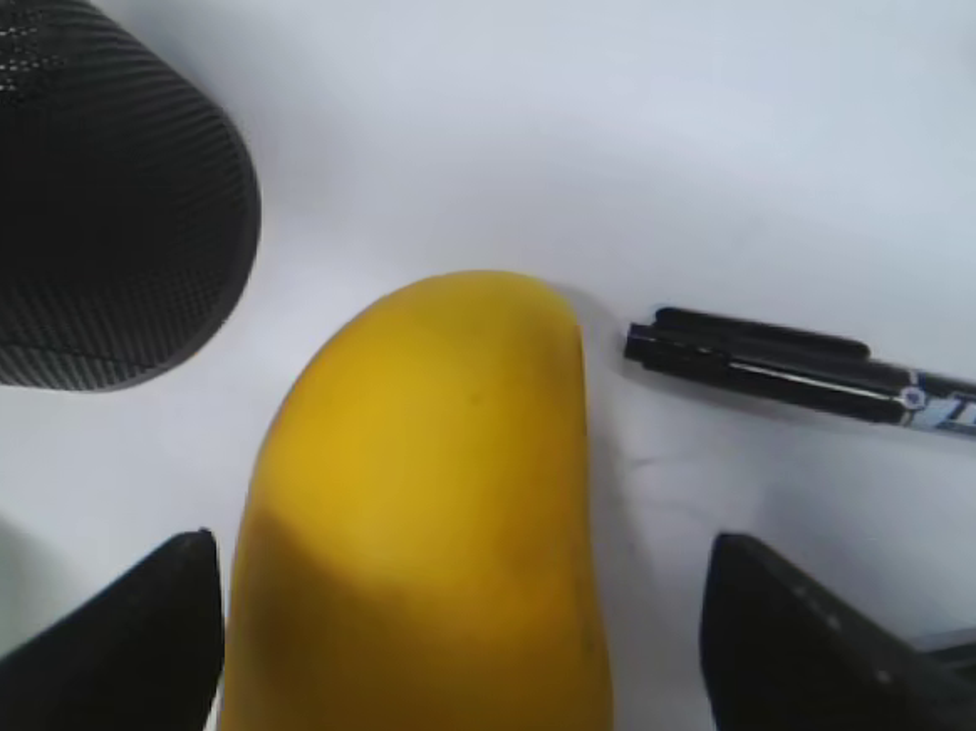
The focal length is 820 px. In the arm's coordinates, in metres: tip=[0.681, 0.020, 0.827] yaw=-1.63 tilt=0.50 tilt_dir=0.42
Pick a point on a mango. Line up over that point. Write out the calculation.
Mango: pixel (423, 555)
Spot straight below the gripper: (458, 616)
Gap right in the picture ≈ 0.000 m
Gap up in the picture ≈ 0.012 m
Picture right, in the arm's axes = (cos(yaw), sin(yaw)) = (cos(-1.63), sin(-1.63)) = (-0.059, -0.998)
Picture up, in the arm's axes = (-sin(yaw), cos(yaw)) = (0.998, -0.059)
Move = gap right · picture right + gap up · picture up = 0.000 · (-0.059, -0.998) + 0.012 · (0.998, -0.059) = (0.012, -0.001) m
Goal = tip + move = (0.681, 0.020) + (0.012, -0.001) = (0.693, 0.019) m
Length of the move = √(0.012² + (-0.001)²) = 0.012 m
Lined up to begin with (within 0.02 m)? 0.012 < 0.02, so yes
